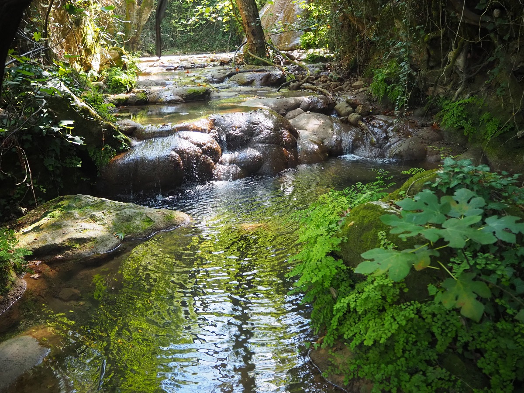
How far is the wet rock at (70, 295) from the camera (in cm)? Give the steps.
Opposite edges: (56, 295), (80, 294)
Real size ≈ 25.7 cm
Apparent size = √((80 - 56)² + (295 - 294)²) = 24 px
Focal length ≈ 360 px
Depth = focal length · real size / apparent size = 360 · 25.7 / 24 = 385.5 cm
